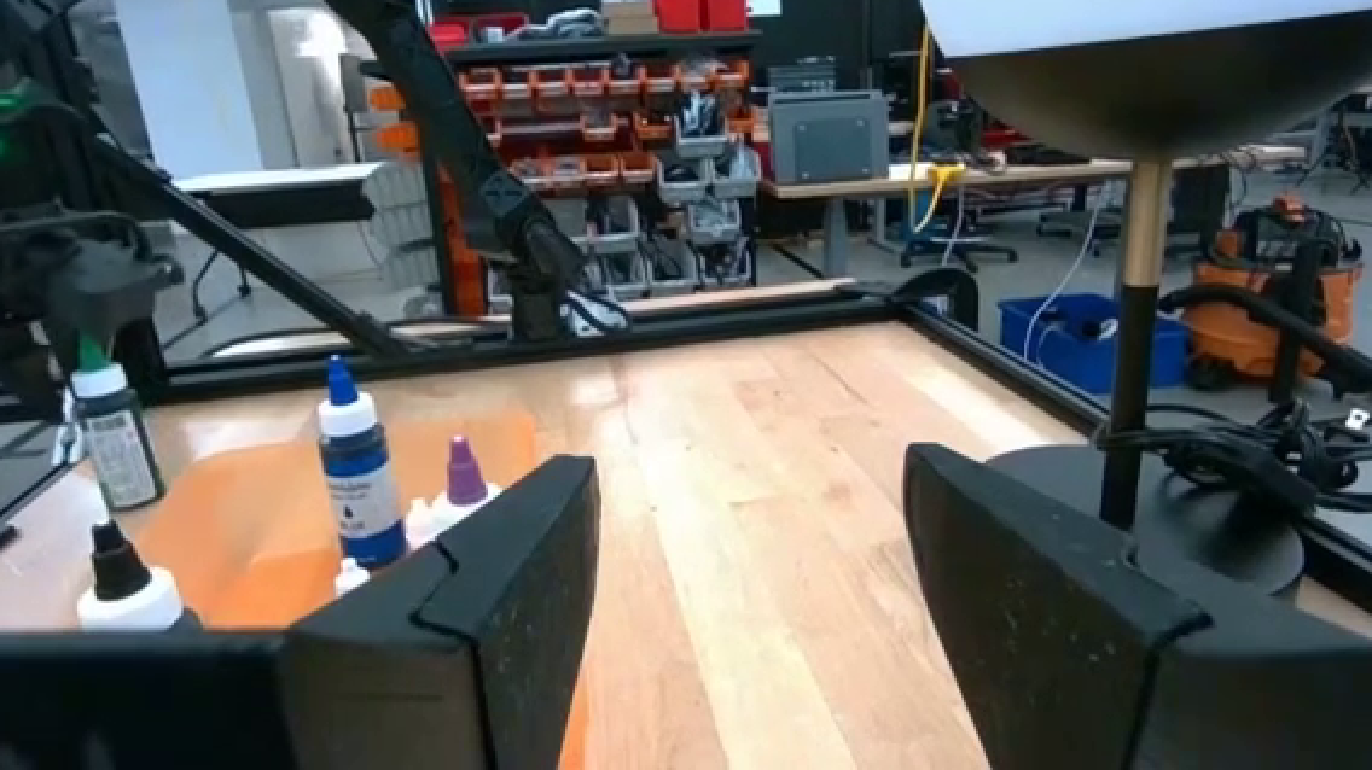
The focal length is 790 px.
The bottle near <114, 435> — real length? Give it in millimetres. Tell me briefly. About 118 mm.
